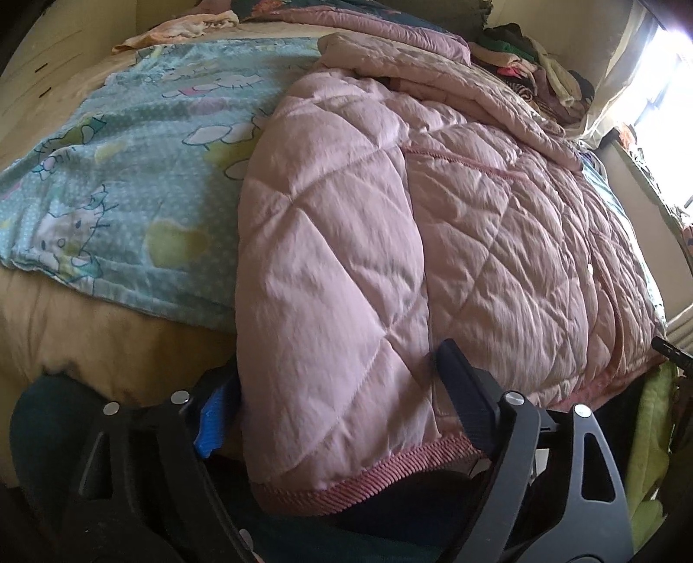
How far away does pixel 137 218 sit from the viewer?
113mm

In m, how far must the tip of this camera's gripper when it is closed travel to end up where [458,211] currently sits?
0.094

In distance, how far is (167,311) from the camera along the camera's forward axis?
100 millimetres

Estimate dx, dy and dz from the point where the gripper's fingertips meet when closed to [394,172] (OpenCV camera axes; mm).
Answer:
(27, -92, 7)

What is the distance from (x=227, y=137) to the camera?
157 mm

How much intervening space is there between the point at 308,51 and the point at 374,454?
22.68 inches

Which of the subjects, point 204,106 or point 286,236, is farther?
point 204,106

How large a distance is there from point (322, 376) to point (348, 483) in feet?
0.129

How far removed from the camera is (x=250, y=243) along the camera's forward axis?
97 mm

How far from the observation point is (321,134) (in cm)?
12.9

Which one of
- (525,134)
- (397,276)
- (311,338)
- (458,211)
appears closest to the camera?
(311,338)

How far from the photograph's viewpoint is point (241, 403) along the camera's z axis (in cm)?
8.1

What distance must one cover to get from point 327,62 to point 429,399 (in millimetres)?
339

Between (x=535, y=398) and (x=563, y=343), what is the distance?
1.49 inches

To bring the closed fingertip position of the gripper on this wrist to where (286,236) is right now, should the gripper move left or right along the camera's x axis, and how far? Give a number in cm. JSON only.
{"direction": "left", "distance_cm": 2.2}

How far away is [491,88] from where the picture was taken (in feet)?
0.887

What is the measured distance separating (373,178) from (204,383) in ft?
0.378

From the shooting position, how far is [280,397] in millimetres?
72

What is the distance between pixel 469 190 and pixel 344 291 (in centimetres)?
10.6

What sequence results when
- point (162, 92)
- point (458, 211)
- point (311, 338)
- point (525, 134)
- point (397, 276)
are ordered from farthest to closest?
point (525, 134) > point (162, 92) > point (458, 211) > point (397, 276) > point (311, 338)

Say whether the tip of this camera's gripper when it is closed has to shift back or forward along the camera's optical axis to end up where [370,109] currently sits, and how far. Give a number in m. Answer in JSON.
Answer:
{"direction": "forward", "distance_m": 0.032}

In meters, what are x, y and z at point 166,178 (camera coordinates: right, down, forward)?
(-0.112, -0.061, 0.131)

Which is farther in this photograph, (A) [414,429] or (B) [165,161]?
(B) [165,161]

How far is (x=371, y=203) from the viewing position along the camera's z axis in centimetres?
11.5

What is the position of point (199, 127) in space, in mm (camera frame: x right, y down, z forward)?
(-111, -112, 157)

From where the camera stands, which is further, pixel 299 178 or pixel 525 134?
pixel 525 134

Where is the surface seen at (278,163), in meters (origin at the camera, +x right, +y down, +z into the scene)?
(-0.032, -0.053, 0.116)
